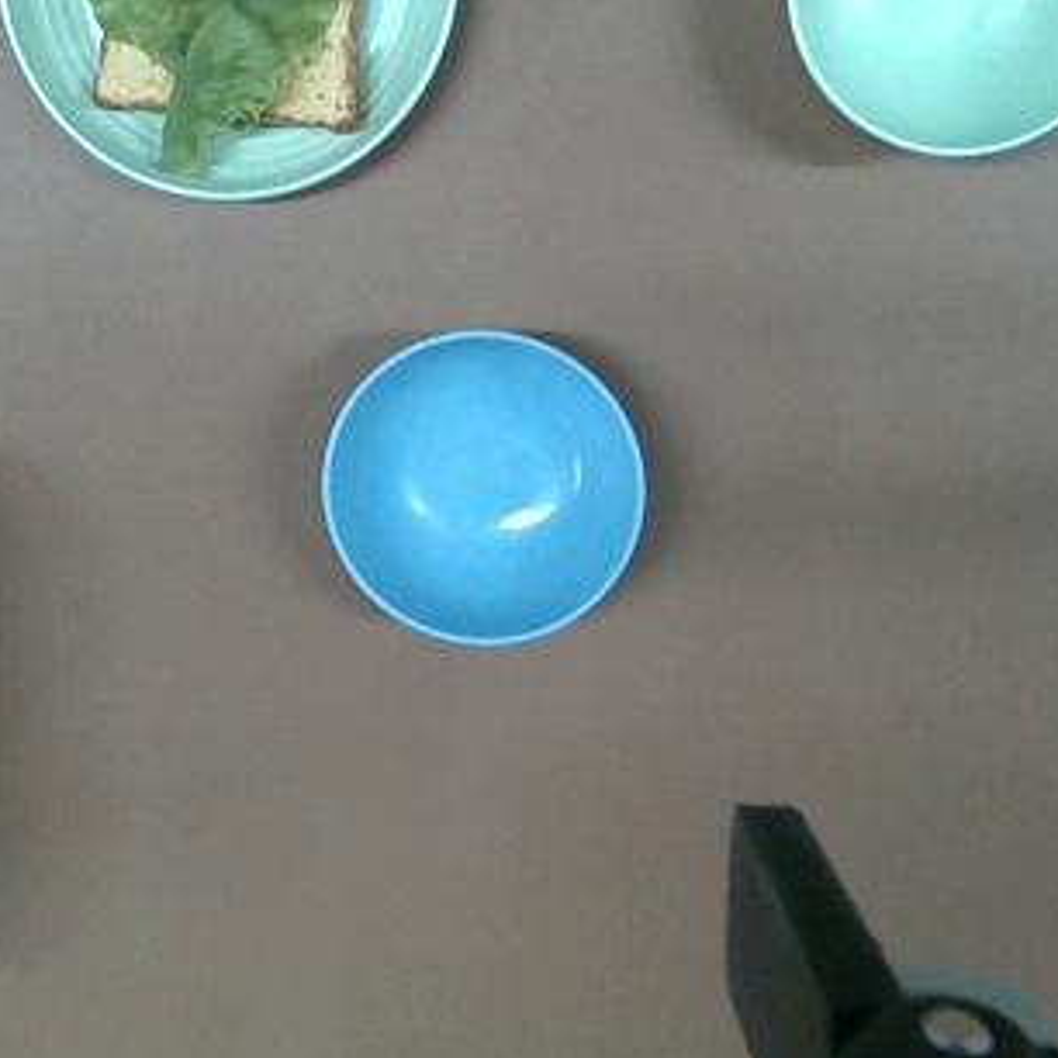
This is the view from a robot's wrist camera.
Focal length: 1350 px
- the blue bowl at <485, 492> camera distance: 61.2 centimetres
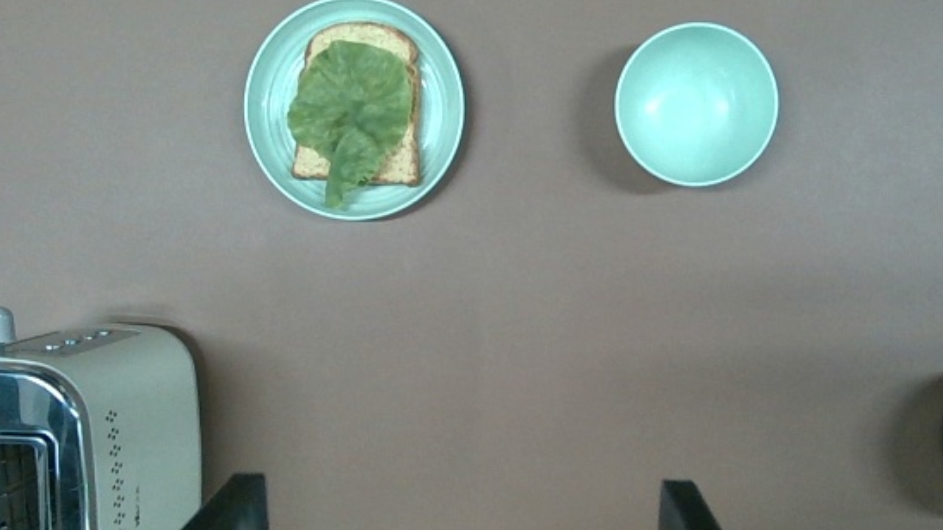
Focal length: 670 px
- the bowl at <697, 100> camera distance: 59.6 centimetres
